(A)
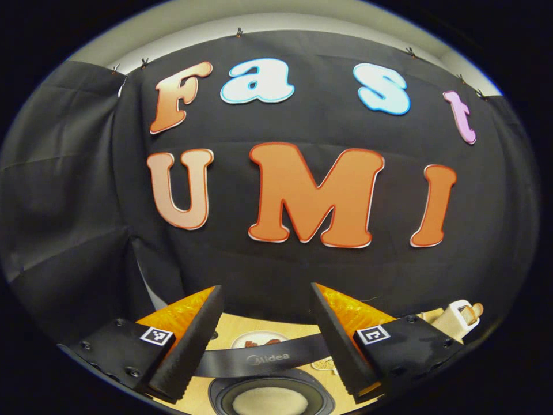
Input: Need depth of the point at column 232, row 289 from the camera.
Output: 638 mm
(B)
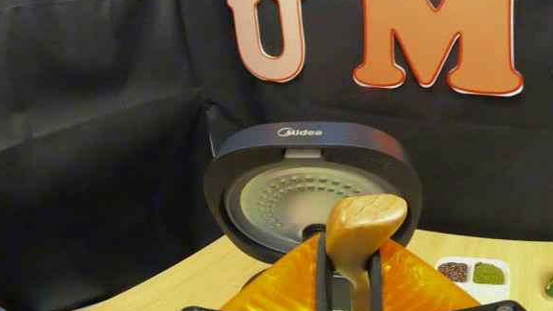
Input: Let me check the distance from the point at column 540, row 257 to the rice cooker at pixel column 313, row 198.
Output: 574 mm
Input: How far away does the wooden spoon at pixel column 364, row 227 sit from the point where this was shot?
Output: 114 mm
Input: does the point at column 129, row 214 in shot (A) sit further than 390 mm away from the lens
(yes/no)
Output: yes
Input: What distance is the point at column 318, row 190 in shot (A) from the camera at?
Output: 505 mm
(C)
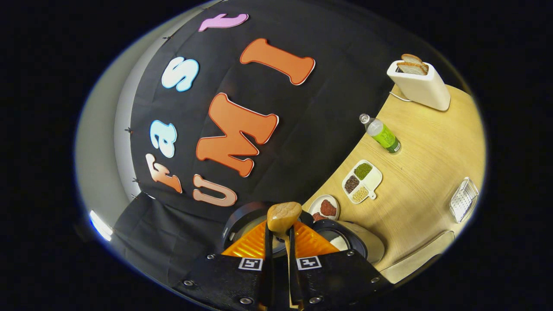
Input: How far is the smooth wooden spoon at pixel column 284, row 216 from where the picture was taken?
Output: 110 mm
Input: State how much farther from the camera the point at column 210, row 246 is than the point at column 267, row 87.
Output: 246 mm
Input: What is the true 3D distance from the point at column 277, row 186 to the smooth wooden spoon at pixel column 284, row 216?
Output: 650 mm
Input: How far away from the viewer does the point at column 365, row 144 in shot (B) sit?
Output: 265 mm
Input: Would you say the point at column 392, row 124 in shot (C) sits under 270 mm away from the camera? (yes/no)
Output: no
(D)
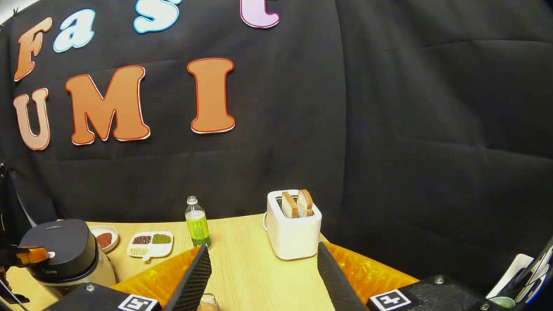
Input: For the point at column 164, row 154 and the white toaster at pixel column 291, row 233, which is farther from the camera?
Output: the point at column 164, row 154
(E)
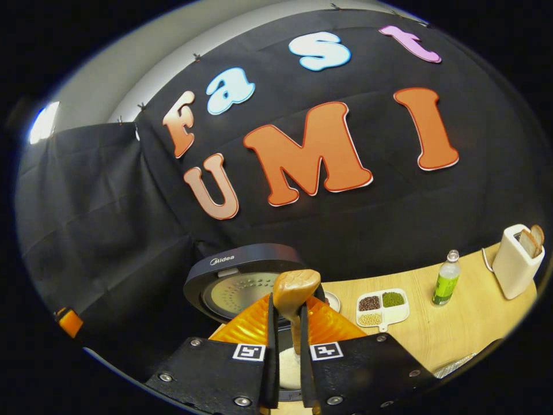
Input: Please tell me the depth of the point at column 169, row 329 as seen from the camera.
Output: 634 mm
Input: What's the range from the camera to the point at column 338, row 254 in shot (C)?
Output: 63 mm
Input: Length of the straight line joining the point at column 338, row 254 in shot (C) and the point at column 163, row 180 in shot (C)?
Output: 1120 mm
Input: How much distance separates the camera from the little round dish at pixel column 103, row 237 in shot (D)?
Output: 592 mm
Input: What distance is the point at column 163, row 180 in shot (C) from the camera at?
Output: 739 mm
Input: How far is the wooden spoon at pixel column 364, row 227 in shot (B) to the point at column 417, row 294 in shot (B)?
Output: 37 mm
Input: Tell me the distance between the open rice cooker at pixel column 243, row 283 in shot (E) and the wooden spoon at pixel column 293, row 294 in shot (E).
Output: 197 mm
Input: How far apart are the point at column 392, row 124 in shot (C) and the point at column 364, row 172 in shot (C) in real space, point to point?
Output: 265 mm
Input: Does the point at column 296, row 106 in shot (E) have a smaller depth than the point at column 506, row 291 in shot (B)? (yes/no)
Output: no
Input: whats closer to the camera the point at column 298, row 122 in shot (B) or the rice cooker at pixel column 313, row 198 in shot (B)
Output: the point at column 298, row 122 in shot (B)
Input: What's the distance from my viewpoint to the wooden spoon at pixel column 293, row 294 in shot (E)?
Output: 108 mm
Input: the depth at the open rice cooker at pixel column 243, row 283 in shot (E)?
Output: 277 mm
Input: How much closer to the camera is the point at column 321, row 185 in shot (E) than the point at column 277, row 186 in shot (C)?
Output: 163 mm
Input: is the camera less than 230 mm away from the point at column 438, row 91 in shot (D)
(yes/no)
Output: no
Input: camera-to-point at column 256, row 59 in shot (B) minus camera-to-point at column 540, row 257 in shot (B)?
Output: 409 mm
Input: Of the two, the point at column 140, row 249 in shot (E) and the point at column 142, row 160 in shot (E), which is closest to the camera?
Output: the point at column 140, row 249 in shot (E)
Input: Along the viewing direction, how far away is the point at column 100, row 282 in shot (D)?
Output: 293 mm
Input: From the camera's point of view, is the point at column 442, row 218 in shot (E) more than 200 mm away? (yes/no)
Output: yes
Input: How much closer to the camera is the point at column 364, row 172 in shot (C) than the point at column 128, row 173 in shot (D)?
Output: 275 mm
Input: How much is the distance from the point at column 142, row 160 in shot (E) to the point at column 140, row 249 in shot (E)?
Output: 632 mm
